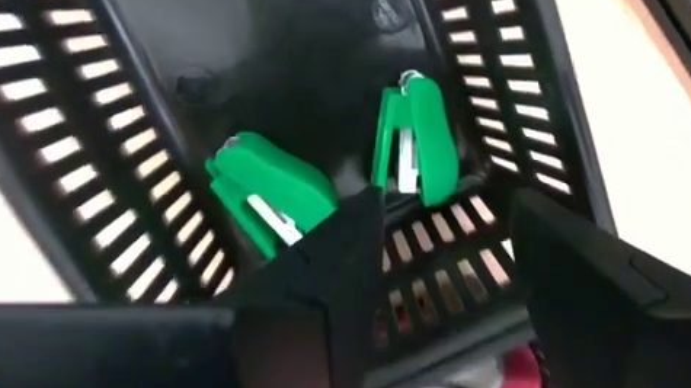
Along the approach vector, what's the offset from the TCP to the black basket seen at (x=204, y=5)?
4.0 cm
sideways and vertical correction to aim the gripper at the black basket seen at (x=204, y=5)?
6.8 cm left and 4.2 cm up
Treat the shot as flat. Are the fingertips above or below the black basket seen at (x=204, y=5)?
below
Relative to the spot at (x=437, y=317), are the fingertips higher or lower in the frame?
higher
